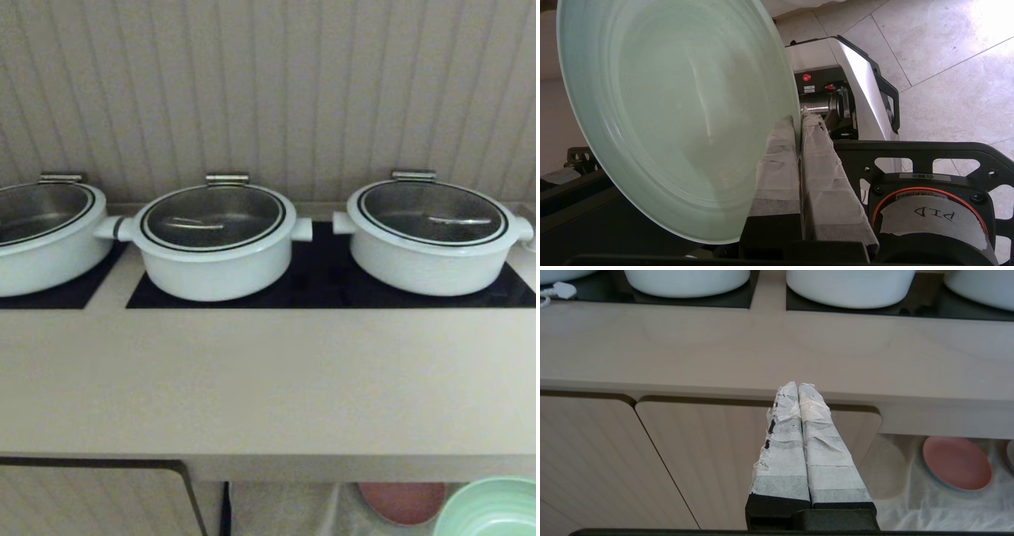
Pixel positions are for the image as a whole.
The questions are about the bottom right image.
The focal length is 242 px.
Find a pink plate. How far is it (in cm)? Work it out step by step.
Pixel: (956, 462)
Edge pixels: (924, 462), (990, 465)
Apparent span = sqrt((990 - 924)^2 + (465 - 462)^2) = 66 px
Real span ≈ 20.2 cm
Depth = focal length * real span / apparent span = 242 * 20.2 / 66 = 74.1 cm
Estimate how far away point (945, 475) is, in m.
0.724
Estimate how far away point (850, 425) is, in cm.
34.9
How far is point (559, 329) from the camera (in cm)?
41.6
